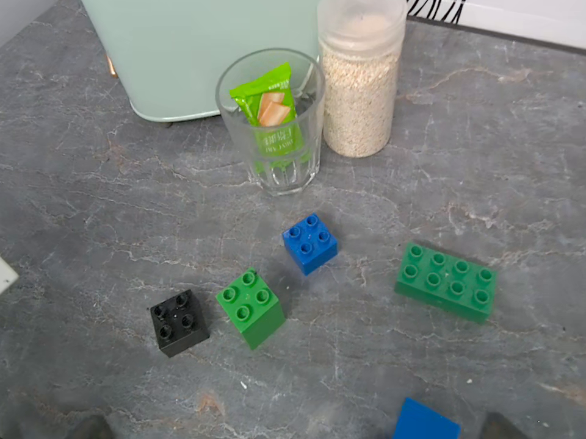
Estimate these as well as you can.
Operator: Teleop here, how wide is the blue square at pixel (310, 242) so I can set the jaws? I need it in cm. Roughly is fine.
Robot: Somewhere near 3 cm.
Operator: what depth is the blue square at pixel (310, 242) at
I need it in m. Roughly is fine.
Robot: Roughly 0.31 m from the viewpoint.
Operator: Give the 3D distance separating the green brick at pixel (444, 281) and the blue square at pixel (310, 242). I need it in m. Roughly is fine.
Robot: I get 0.10 m.
